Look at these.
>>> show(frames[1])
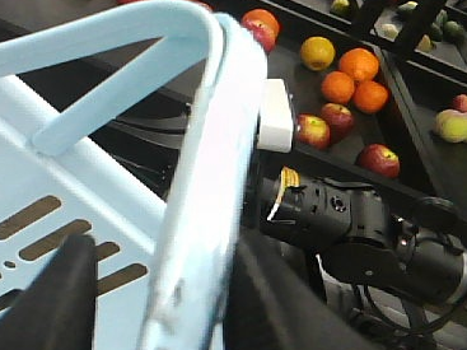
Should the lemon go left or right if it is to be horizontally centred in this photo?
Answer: Left.
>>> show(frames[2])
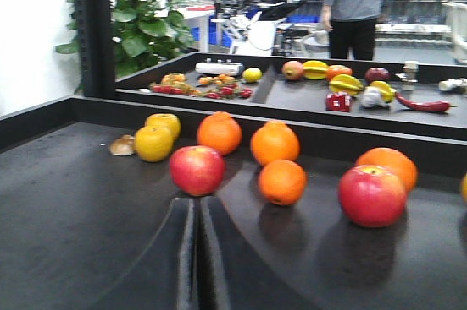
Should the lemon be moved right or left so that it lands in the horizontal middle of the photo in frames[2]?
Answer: Right.
